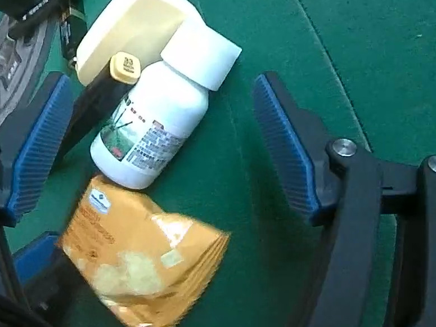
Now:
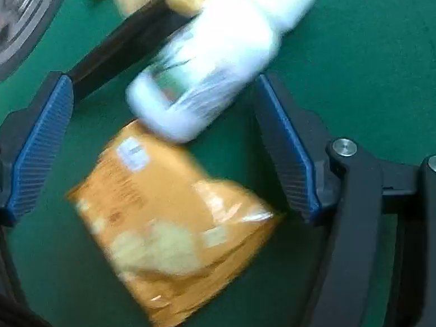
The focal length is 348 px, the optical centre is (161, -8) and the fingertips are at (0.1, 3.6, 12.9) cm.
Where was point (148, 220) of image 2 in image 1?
[117, 252]
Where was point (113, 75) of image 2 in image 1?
[81, 136]
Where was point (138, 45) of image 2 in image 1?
[96, 110]
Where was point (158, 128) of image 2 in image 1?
[115, 178]
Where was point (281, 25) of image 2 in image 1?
[203, 87]
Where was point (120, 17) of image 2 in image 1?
[81, 86]
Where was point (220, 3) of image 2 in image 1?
[151, 75]
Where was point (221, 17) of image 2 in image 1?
[153, 87]
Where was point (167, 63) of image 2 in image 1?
[116, 124]
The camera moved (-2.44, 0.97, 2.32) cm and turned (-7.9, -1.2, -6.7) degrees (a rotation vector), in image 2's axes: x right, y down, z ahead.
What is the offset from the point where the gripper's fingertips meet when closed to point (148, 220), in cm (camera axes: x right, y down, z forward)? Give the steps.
Same point in image 1: (117, 252)
Lens distortion: too large to triangulate
Depth by eye ≈ 9.7 cm
Right of the camera ≈ -0.4 cm
Down from the camera ≈ 7.5 cm
Offset = (right, down, depth) - fingertips = (-0.4, 7.5, 9.7) - (0.1, 3.6, 12.9) = (-0.5, 3.9, -3.2) cm
Between the fingers? no
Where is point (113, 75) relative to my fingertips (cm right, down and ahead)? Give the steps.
Same point in image 1: (81, 136)
Lens distortion: too large to triangulate
Depth by eye ≈ 15.2 cm
Right of the camera = (x - centre x) · depth / focal length = (113 - 161) · 15.2 / 348 = -2.1 cm
Down from the camera = (y - centre y) · depth / focal length = (75 - (-8)) · 15.2 / 348 = 3.6 cm
Offset = (right, down, depth) - fingertips = (-2.1, 3.6, 15.2) - (0.1, 3.6, 12.9) = (-2.2, 0.0, 2.3) cm
Between the fingers? no
